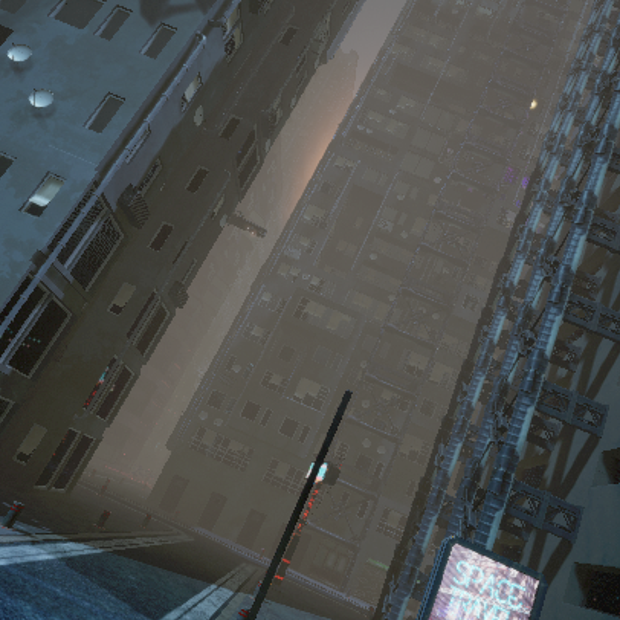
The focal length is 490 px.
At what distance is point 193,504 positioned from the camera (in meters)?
33.1

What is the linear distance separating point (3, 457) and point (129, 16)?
47.8 ft

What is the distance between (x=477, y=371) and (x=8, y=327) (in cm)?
1628

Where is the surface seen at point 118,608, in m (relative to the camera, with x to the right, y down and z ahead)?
(-3.54, 5.54, 8.52)

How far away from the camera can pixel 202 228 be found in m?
21.7

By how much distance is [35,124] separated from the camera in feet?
47.6

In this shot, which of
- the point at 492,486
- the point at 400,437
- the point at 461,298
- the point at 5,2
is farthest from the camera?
the point at 461,298

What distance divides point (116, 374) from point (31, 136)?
865 centimetres

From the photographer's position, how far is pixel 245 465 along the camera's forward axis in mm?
35369

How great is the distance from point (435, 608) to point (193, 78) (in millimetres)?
17640

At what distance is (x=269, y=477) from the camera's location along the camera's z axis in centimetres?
3500

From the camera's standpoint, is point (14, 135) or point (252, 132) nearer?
point (14, 135)

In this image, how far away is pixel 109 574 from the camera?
1056cm

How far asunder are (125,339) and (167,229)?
4.81 m

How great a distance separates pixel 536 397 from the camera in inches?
512

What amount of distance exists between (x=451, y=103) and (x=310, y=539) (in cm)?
4350

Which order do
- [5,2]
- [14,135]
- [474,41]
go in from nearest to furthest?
[14,135] < [5,2] < [474,41]

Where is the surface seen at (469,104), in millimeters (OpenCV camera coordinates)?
(16082, -19963, 51386)

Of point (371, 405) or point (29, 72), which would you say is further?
point (371, 405)

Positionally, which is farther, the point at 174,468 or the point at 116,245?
the point at 174,468

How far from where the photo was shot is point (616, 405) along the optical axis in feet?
41.7

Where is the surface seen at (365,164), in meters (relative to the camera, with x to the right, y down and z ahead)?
(5.16, -12.68, 46.06)

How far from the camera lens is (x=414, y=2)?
178 ft
